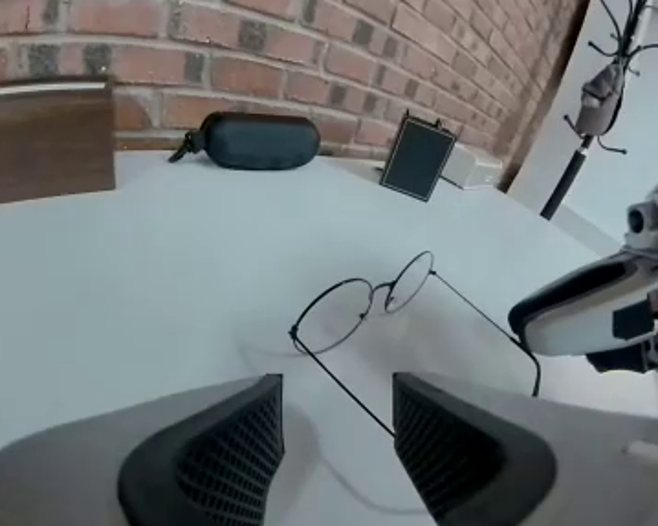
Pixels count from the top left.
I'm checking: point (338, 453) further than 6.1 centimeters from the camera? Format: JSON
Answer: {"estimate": true}
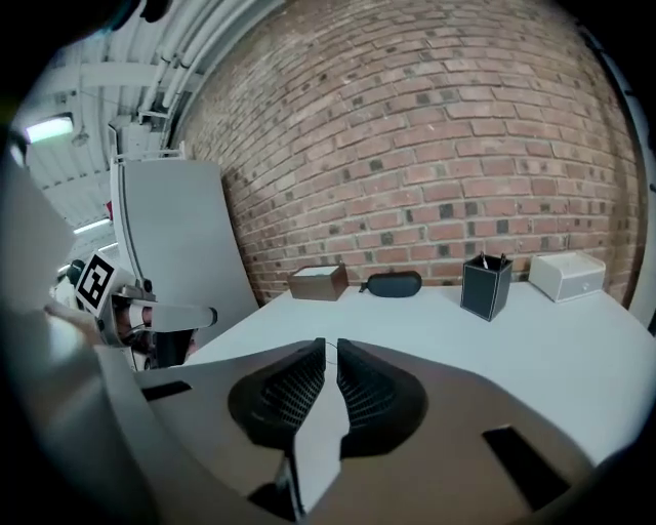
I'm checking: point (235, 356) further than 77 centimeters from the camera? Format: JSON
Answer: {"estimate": false}
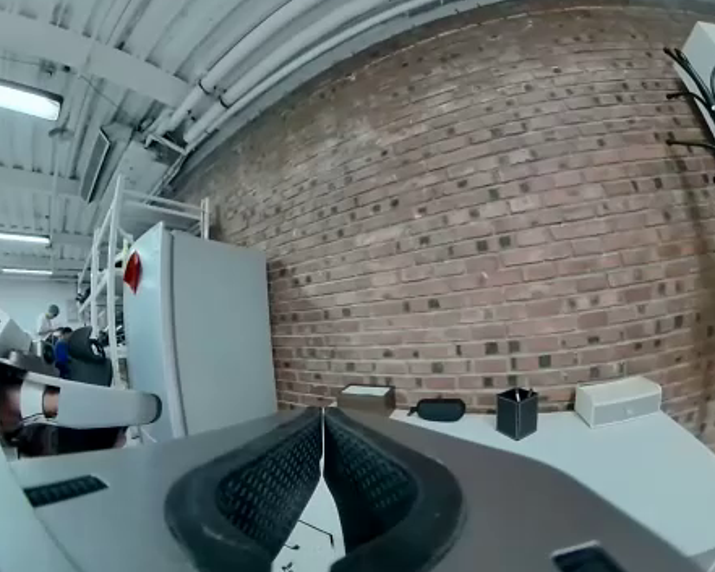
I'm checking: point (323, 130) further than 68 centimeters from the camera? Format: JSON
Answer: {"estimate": true}
